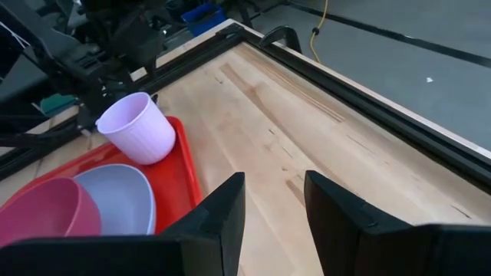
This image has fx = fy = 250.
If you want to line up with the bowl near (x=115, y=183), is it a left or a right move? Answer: left
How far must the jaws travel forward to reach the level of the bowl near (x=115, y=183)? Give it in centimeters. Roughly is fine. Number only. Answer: 24
